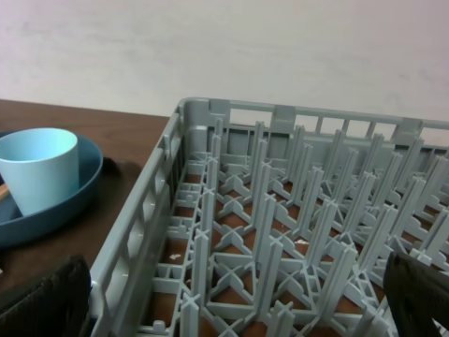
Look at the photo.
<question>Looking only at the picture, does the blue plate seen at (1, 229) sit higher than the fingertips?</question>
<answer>yes</answer>
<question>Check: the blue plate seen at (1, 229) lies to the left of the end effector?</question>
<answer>yes</answer>
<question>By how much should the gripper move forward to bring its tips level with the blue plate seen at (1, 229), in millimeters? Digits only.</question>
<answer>142</answer>
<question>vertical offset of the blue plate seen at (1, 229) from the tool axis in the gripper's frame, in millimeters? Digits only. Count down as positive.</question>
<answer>87</answer>
